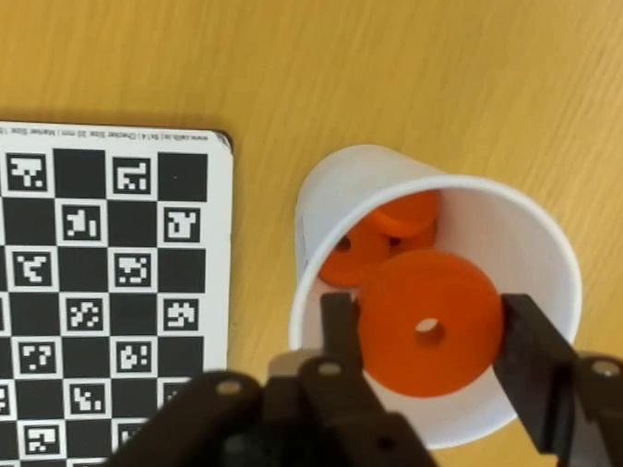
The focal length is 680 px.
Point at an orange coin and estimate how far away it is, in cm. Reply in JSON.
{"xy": [358, 256], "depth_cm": 28.2}
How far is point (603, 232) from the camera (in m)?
0.32
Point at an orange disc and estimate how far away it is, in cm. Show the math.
Location: (432, 313)
Opposite edges: (430, 250), (430, 396)
Apparent size = 396 - 250 = 146 px
True size ≈ 3.6 cm
Distance from the camera = focal length × true size / apparent size = 680 × 3.6 / 146 = 16.8 cm
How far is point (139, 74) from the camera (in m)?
0.27
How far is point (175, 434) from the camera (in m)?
0.10
